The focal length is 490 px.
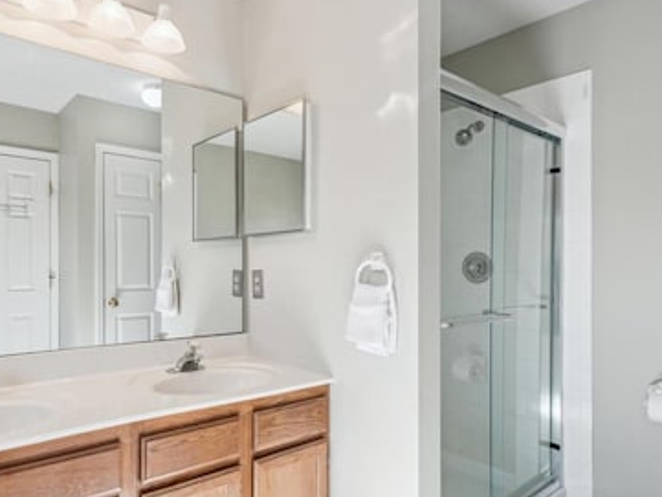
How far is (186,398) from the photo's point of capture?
1441mm

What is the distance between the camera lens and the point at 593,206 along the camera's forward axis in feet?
8.42

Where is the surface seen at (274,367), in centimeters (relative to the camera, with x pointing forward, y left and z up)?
(200, 25, -49)

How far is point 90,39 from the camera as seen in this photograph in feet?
5.75

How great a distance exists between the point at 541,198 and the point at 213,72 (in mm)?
1768

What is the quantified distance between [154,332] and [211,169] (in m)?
0.76

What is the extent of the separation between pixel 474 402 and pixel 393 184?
121cm

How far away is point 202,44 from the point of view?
2130mm

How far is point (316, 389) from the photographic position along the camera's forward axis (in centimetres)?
181

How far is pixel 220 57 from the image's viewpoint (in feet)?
7.22

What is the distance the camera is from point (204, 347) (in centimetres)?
209

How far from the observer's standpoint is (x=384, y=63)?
172 centimetres

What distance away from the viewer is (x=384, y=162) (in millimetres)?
1708

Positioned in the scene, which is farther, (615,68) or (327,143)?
(615,68)

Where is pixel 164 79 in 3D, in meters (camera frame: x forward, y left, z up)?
(1.97, 0.71, 0.71)

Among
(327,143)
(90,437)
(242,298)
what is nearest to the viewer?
(90,437)

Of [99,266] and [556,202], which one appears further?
[556,202]

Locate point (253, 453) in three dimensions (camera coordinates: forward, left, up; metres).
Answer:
(1.61, 0.27, -0.69)

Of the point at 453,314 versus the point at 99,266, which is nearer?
the point at 99,266

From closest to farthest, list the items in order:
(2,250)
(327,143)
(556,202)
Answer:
(2,250) < (327,143) < (556,202)

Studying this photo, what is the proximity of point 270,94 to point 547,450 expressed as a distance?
2.25 meters

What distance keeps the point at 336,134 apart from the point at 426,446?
1.14 m

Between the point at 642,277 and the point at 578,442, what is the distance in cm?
86
